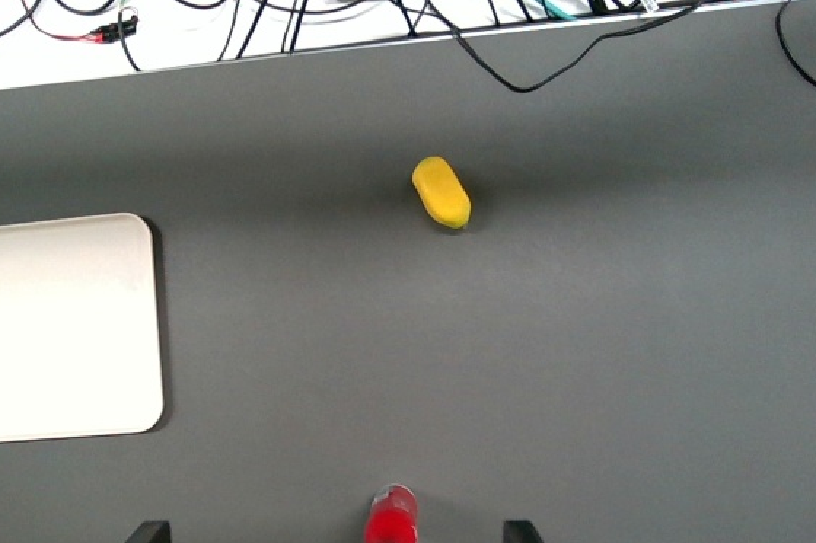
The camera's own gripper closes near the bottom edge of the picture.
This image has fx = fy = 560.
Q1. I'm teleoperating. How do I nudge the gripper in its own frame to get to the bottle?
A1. right 3.1 cm; down 17.6 cm; forward 34.9 cm

